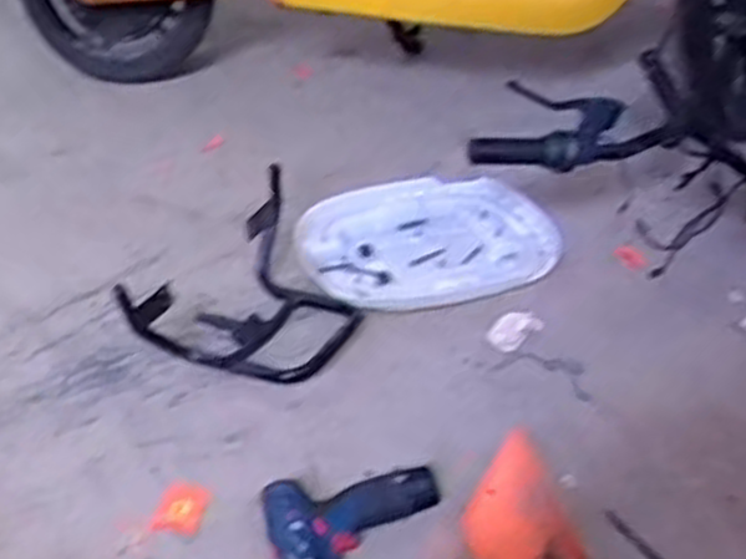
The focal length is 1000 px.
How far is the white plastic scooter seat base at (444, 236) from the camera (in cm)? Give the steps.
Edge pixels: (299, 265), (555, 223)
True span ~ 38.5 cm
Span in pixels = sqrt((555 - 299)**2 + (265 - 223)**2) = 259 px
Depth = focal length * true span / span in pixels = 1000 * 38.5 / 259 = 148.6 cm
